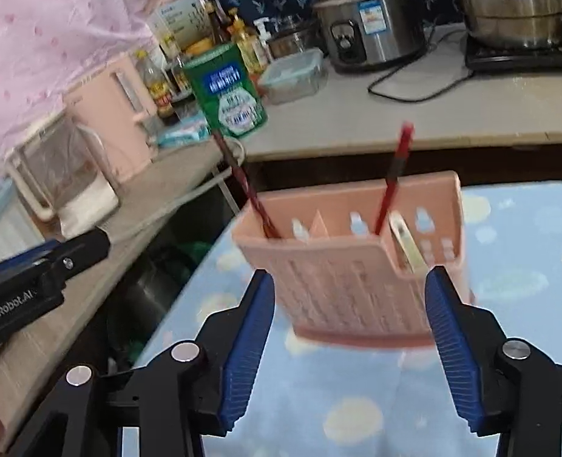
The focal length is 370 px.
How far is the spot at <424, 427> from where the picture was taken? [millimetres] Its depth is about 265 millimetres.
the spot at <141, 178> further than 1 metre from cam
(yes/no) no
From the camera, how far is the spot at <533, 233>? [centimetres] I'd say 35.2 centimetres.
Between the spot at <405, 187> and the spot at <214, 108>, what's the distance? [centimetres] I'd say 55.6 centimetres.
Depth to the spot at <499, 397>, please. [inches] The camera is 2.5 inches from the spot at <499, 397>.
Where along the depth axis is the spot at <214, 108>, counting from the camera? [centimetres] Looks like 74.2 centimetres.
